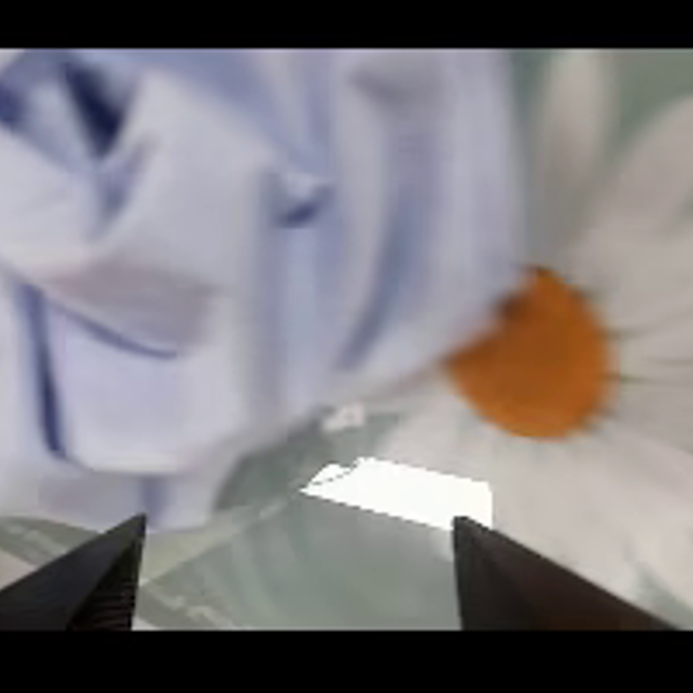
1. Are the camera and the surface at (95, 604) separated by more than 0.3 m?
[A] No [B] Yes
[A]
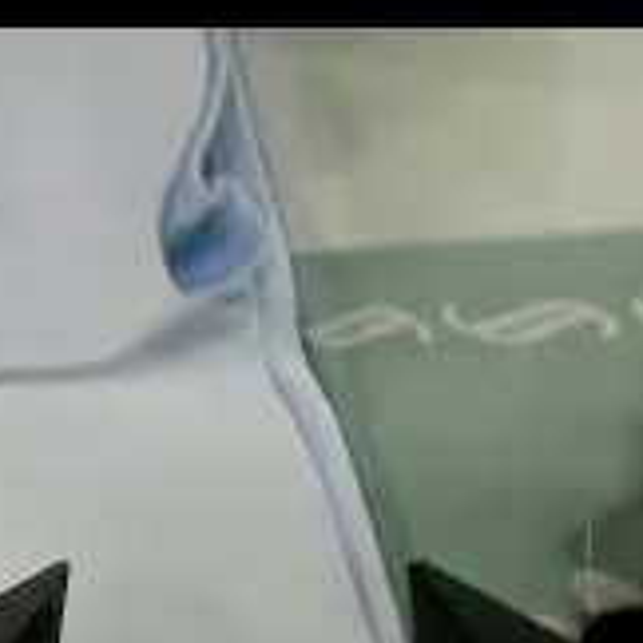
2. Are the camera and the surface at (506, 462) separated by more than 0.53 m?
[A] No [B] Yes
[A]
